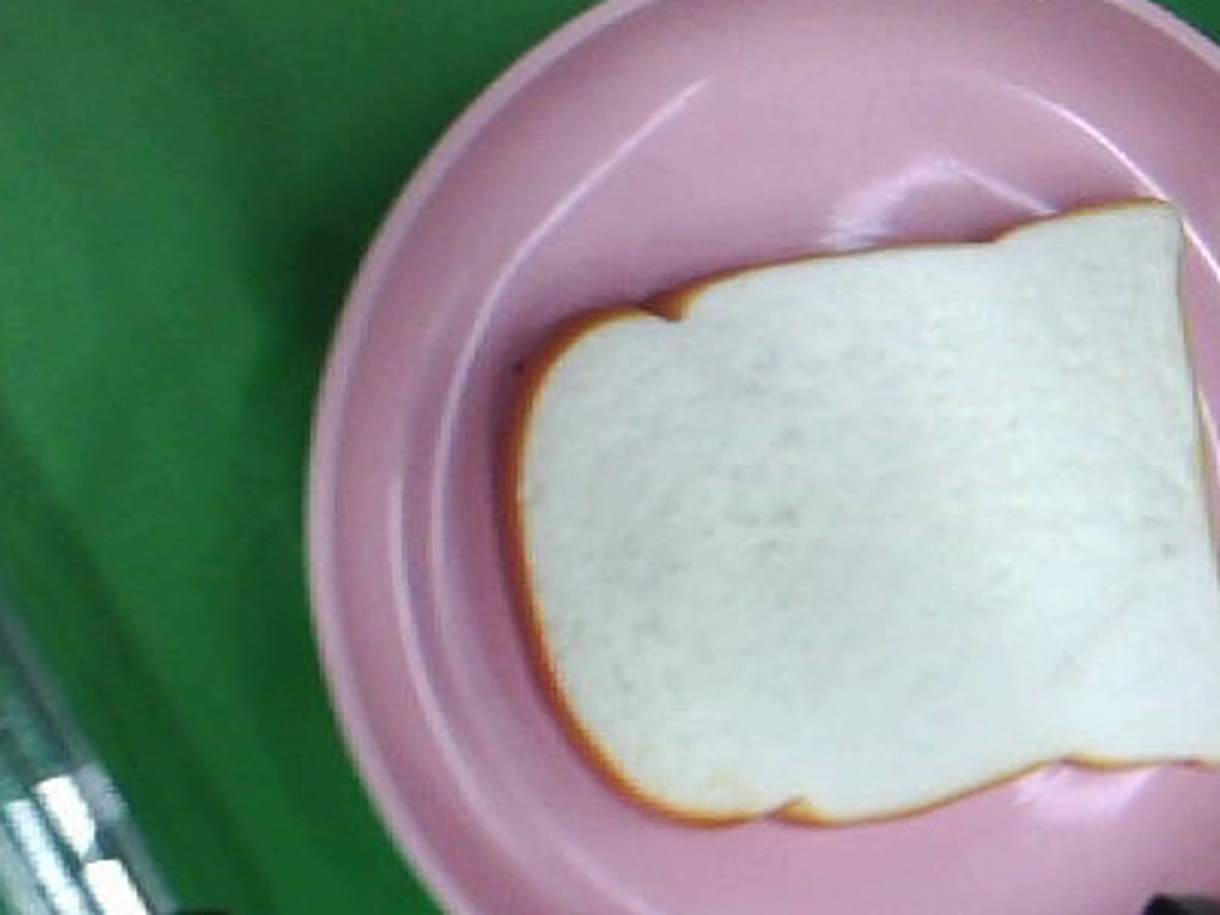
The estimated width of the bread slice is 12.9cm.
The bread slice sits 26.2cm from the camera.
